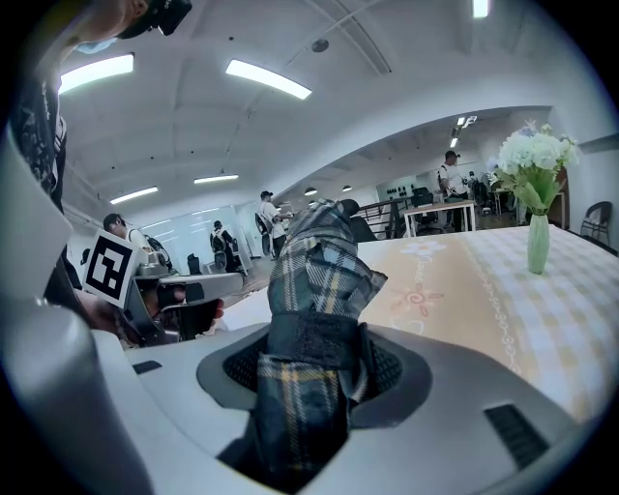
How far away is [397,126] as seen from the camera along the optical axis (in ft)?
6.601

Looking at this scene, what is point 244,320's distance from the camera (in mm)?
375

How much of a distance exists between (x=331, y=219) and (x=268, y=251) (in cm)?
316.4

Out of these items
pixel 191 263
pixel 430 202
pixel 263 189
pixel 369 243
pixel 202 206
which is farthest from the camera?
pixel 263 189

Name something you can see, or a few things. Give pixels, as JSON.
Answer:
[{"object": "vase", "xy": [538, 246]}]

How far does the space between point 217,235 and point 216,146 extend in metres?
2.684

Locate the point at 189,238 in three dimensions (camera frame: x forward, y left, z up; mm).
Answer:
(3981, 3998, 402)

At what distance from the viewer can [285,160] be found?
4.079 m

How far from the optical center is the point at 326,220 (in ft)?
0.351

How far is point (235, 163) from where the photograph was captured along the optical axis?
4.375 metres

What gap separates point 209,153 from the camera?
3.373 meters

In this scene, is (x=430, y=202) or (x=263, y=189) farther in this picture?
(x=263, y=189)

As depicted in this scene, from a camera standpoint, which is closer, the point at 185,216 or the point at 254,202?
the point at 185,216

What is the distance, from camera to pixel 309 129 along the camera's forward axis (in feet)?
10.343

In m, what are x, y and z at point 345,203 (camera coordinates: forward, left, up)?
(1.170, -0.289, 0.392)

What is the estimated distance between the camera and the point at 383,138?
2305mm

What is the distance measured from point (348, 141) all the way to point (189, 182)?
16.362ft

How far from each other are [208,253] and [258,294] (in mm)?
4985
